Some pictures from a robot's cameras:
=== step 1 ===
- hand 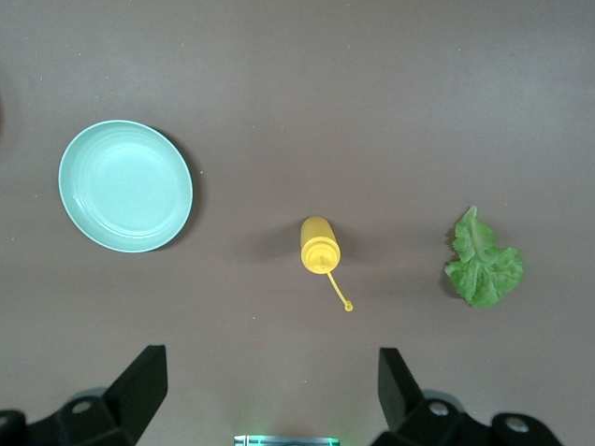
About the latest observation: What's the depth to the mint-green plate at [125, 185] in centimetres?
55.6 cm
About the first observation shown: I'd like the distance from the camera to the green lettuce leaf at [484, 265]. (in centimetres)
57.3 cm
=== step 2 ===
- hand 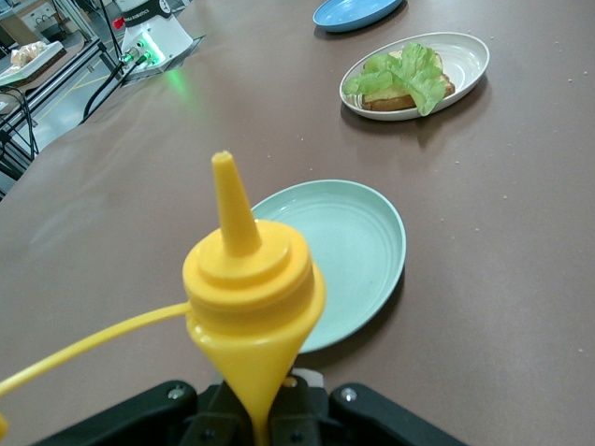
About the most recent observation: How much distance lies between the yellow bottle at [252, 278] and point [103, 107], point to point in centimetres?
105.1 cm
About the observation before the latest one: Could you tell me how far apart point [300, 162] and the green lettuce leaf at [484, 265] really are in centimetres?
33.4 cm
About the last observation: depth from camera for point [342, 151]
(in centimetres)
47.3 cm
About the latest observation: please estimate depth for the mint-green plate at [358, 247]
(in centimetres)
35.2 cm
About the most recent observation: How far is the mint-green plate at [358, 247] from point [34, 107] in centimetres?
160.4 cm
